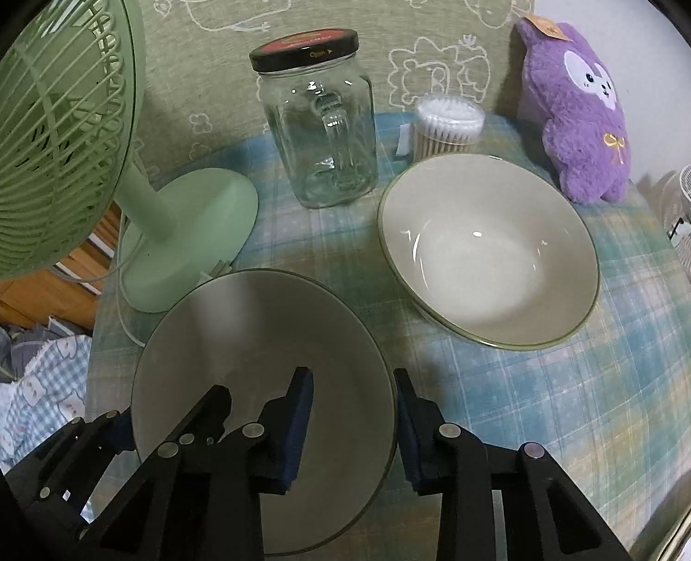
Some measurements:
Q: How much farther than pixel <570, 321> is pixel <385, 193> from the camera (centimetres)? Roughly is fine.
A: 4
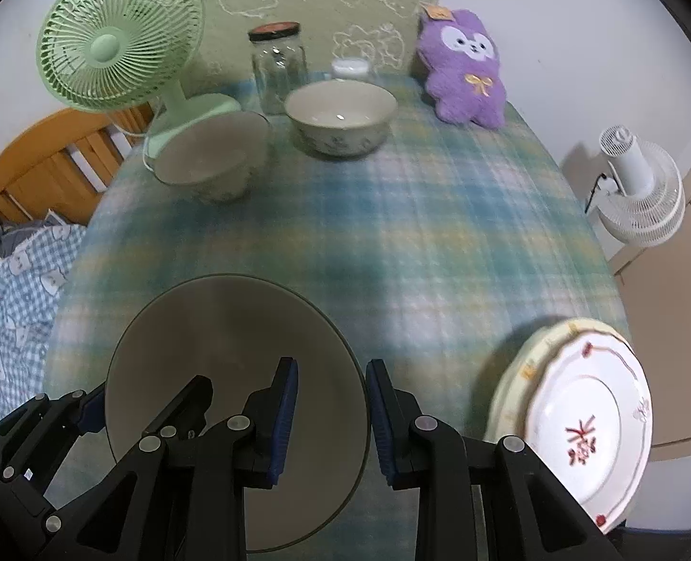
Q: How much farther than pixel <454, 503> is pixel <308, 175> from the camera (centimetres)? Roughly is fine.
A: 27
